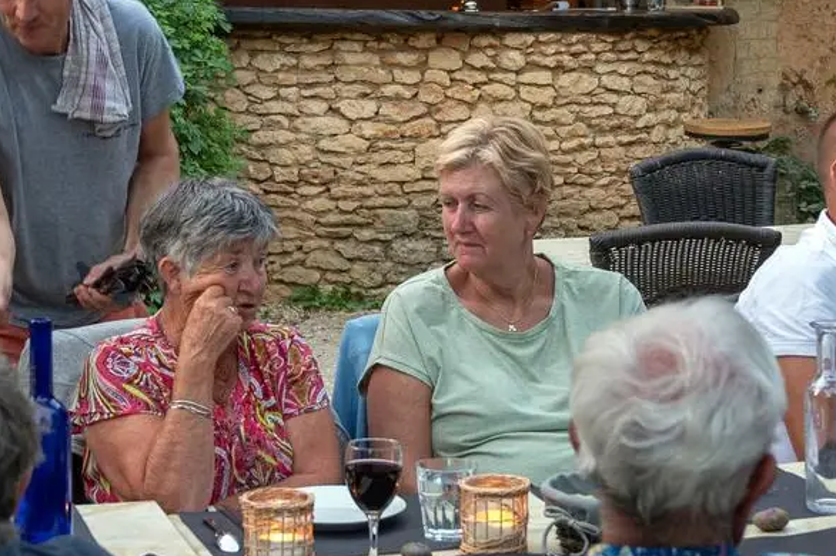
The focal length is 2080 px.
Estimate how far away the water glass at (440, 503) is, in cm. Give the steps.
Endpoints: (442, 457), (442, 549)
Actual size ≈ 13.3 cm
Apparent size = 549 − 457 = 92 px
Depth = focal length × actual size / apparent size = 2080 × 13.3 / 92 = 300.7 cm
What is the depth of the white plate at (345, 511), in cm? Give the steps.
Endpoints: (313, 508), (406, 508)
Actual size ≈ 13.8 cm
Apparent size = 406 − 313 = 93 px
Depth = focal length × actual size / apparent size = 2080 × 13.8 / 93 = 308.6 cm
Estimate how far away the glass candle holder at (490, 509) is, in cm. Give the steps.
Endpoints: (493, 473), (493, 553)
Actual size ≈ 11.3 cm
Apparent size = 553 − 473 = 80 px
Depth = focal length × actual size / apparent size = 2080 × 11.3 / 80 = 293.8 cm
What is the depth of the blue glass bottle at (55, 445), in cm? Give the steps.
Endpoints: (44, 319), (42, 542)
Actual size ≈ 31.9 cm
Apparent size = √((44 − 42)² + (542 − 319)²) = 223 px
Depth = focal length × actual size / apparent size = 2080 × 31.9 / 223 = 297.5 cm
